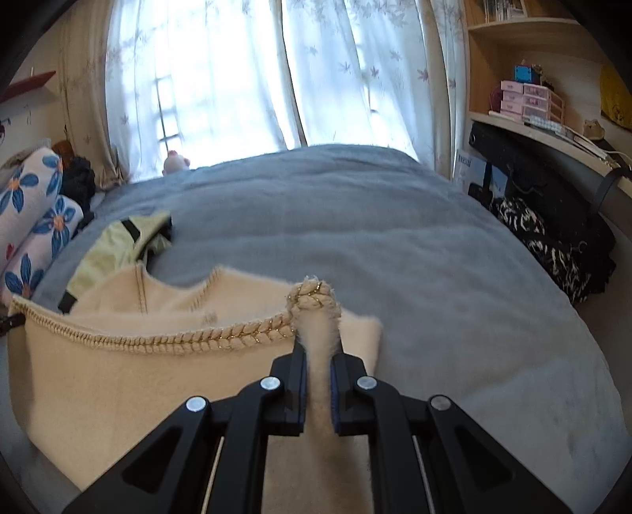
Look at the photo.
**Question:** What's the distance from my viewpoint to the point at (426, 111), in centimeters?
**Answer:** 82.6cm

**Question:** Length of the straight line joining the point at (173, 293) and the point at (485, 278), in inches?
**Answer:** 20.5in

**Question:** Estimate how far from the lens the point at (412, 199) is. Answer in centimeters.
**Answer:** 55.6cm

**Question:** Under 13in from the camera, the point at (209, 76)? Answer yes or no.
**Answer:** No

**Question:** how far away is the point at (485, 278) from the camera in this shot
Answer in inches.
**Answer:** 13.3in

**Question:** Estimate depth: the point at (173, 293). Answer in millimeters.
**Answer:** 352mm

